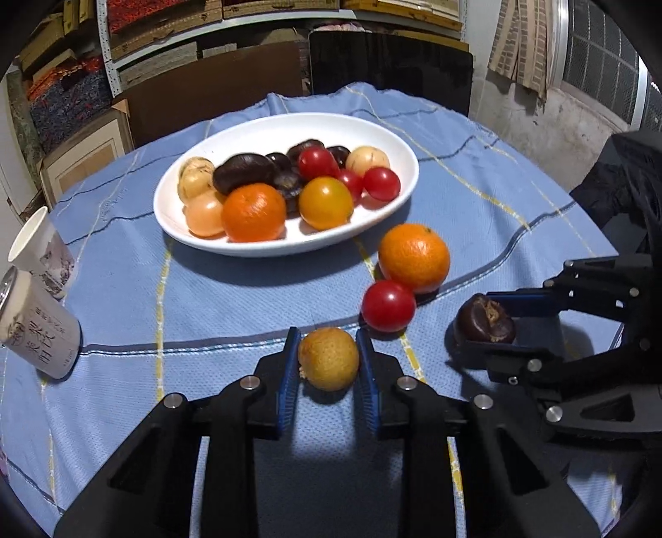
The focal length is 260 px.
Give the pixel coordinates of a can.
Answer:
(39, 327)

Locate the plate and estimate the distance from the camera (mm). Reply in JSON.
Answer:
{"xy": [286, 244], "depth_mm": 143}

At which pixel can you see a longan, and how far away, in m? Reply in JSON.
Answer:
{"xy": [329, 359], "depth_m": 0.100}

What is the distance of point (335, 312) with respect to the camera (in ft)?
0.52

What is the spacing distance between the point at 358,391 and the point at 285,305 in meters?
0.07

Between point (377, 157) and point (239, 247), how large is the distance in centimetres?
13.9

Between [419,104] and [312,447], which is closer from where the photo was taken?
[312,447]

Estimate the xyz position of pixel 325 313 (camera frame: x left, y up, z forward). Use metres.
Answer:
(0.001, -0.025, 0.157)

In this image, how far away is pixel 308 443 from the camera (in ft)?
0.36

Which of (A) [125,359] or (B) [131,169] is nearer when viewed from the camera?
(A) [125,359]

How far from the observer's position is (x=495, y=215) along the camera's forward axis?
20.5 cm

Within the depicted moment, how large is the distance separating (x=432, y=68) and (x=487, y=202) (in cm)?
171.5

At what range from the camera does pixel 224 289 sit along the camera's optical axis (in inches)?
6.59

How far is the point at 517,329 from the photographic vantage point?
0.14 metres

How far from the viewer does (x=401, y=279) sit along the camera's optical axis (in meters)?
0.14

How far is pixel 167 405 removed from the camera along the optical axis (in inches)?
2.40

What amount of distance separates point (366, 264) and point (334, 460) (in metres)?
0.13

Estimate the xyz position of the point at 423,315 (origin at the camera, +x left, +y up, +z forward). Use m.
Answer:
(-0.062, -0.027, 0.156)

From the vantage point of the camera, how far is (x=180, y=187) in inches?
7.29

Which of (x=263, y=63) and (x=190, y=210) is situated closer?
(x=190, y=210)
